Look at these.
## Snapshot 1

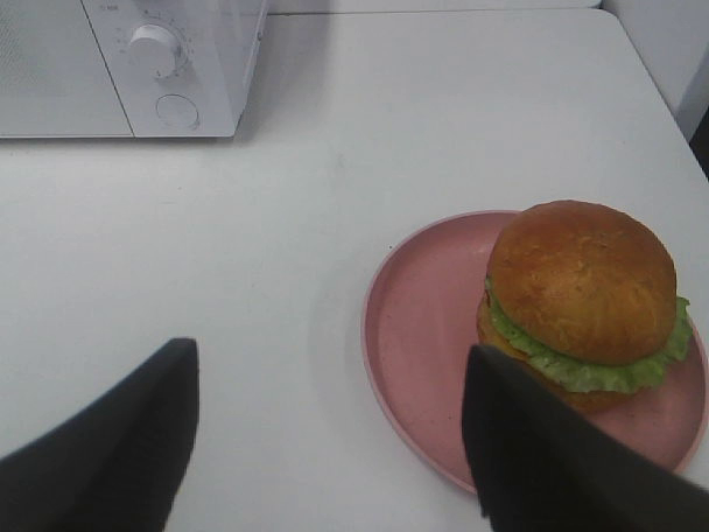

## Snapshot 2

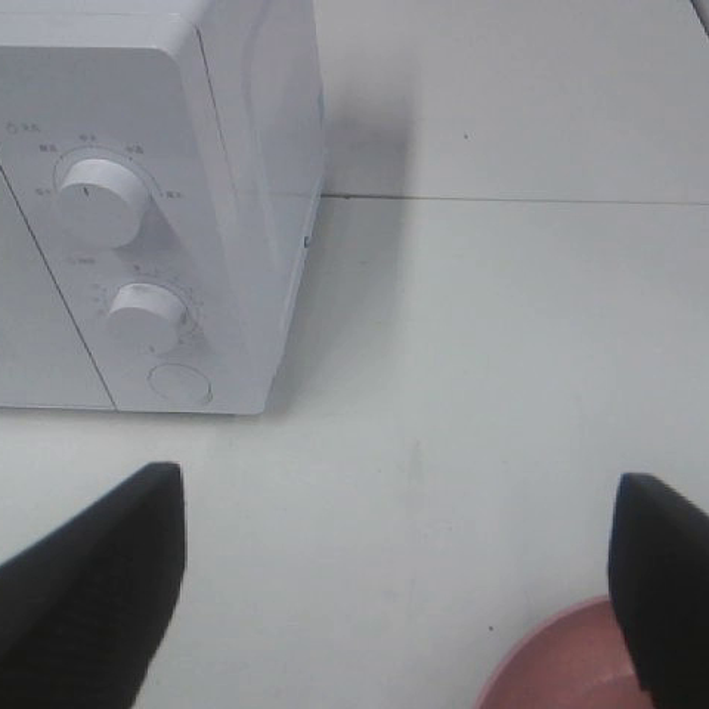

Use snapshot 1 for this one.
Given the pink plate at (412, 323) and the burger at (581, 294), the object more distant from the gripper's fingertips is the pink plate.
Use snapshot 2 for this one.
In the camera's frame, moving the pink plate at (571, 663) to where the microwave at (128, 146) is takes 19.8cm left, 24.0cm up and 4.5cm back.
